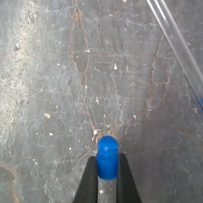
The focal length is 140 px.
Depth to the blue stopper seen at (108, 159), please.
[1] 30 cm [2] 5 cm [3] 17 cm [4] 9 cm
Answer: 4
